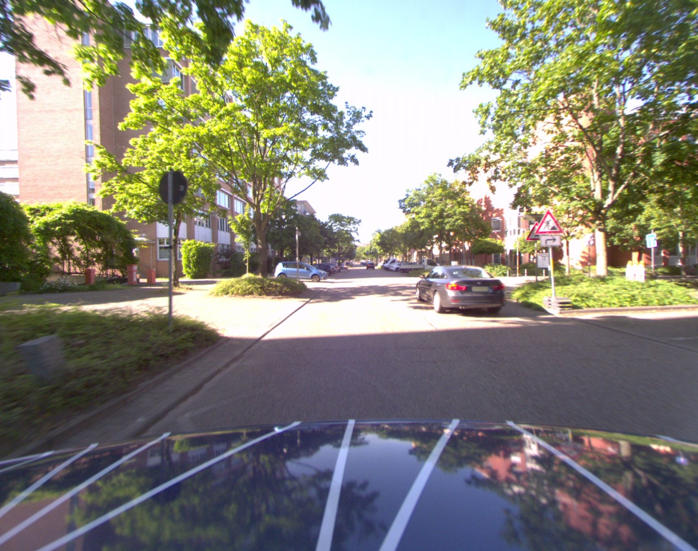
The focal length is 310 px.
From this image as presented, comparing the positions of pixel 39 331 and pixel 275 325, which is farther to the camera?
pixel 275 325

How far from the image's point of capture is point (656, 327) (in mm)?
7011

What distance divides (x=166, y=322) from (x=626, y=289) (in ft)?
42.6

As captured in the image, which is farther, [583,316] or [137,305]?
[137,305]

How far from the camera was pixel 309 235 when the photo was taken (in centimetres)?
3483

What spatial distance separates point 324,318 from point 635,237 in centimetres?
3930

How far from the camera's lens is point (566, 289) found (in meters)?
9.88

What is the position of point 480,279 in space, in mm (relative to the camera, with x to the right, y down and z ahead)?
(3888, 96, 9009)

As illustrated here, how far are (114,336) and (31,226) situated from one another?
18.5 m

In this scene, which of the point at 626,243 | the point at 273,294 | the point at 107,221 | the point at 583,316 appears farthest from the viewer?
the point at 626,243

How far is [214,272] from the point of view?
30768 millimetres

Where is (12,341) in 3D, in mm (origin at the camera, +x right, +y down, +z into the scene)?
(-4953, 969, 4644)

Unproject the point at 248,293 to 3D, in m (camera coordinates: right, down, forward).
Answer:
(-4.23, 0.76, 13.17)

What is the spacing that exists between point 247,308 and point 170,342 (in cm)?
572

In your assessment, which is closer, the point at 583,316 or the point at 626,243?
the point at 583,316

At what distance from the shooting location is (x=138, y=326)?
571 cm

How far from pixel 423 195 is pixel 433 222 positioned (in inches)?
131

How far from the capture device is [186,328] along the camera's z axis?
625 cm

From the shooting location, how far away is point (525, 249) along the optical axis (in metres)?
35.2

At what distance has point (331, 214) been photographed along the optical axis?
7440 centimetres

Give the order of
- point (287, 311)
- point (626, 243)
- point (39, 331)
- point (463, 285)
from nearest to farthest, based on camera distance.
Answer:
point (39, 331), point (463, 285), point (287, 311), point (626, 243)

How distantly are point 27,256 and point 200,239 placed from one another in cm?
1828

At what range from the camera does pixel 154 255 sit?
97.5 feet
